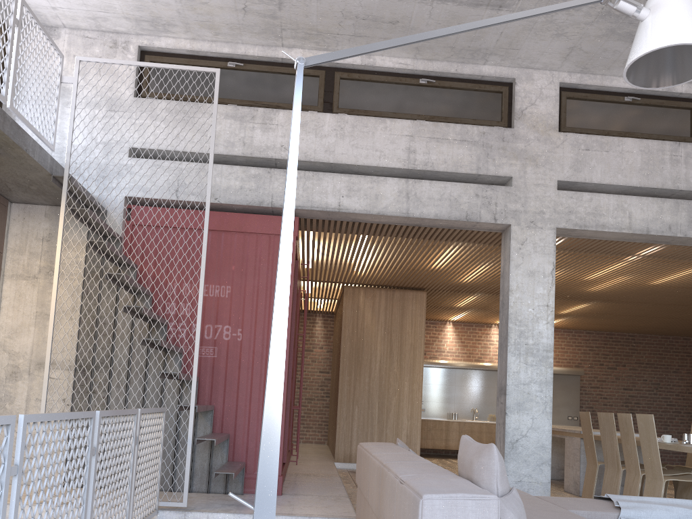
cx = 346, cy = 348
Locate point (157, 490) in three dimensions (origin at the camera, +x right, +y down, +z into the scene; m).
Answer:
(-1.66, 1.25, 5.21)

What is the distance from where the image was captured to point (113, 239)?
21.1ft

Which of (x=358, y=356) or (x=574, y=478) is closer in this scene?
(x=574, y=478)

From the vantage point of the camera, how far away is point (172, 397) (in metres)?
6.34

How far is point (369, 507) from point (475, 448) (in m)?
1.55

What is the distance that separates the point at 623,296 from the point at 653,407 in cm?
568

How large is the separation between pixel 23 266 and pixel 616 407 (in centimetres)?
1340

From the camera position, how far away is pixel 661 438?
21.8ft

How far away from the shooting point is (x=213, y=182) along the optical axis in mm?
6564

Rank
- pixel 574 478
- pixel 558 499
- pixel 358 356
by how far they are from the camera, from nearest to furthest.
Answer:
pixel 558 499
pixel 574 478
pixel 358 356

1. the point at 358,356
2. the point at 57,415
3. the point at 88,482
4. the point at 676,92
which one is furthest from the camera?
the point at 358,356

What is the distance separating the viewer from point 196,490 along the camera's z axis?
6.27 m

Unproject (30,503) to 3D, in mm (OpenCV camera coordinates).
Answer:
(-1479, 727, 2780)

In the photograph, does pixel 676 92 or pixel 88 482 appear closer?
pixel 88 482

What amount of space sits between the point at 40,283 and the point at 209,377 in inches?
80.7

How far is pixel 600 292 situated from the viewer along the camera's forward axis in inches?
401

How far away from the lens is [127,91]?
6592 millimetres

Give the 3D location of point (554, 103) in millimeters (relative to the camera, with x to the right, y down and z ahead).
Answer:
(2427, -2860, 6898)

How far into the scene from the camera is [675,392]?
48.8 ft

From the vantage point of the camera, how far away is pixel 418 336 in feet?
34.5

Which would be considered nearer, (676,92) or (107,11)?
(107,11)

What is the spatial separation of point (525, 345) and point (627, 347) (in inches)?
382

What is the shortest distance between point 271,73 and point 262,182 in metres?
1.33
